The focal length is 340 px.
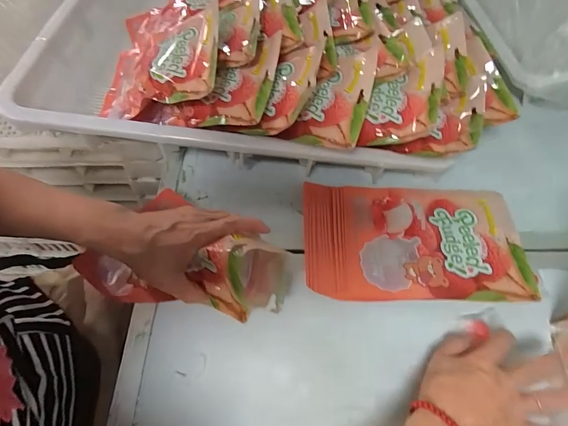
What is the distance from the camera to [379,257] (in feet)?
1.414

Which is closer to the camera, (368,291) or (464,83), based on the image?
(368,291)

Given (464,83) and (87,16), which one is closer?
(464,83)

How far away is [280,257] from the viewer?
0.360 metres

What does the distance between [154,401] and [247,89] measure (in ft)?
1.205

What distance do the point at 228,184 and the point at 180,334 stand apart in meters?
0.216

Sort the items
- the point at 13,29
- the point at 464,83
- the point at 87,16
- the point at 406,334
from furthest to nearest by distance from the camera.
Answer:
the point at 13,29
the point at 87,16
the point at 464,83
the point at 406,334

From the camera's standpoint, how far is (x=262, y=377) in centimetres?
38.6

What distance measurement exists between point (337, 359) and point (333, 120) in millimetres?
279

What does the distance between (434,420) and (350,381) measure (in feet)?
0.329

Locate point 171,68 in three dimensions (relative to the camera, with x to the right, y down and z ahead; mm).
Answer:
(-142, -186, 429)

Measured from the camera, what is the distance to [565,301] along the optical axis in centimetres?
42.2

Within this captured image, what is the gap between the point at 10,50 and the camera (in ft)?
2.252

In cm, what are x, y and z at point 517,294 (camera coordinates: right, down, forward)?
(27.5, 9.4, 39.8)

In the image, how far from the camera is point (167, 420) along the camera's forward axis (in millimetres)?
366

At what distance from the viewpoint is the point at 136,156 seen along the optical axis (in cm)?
54.2

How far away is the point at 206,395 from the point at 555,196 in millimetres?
567

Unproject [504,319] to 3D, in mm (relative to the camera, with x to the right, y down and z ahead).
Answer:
(263, 125, 407)

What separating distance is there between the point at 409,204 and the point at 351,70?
0.659 feet

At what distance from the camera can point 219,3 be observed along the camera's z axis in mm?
512

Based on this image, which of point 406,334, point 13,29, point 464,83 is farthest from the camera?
point 13,29

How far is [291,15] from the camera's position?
0.468 meters

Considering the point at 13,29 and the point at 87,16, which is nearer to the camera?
the point at 87,16
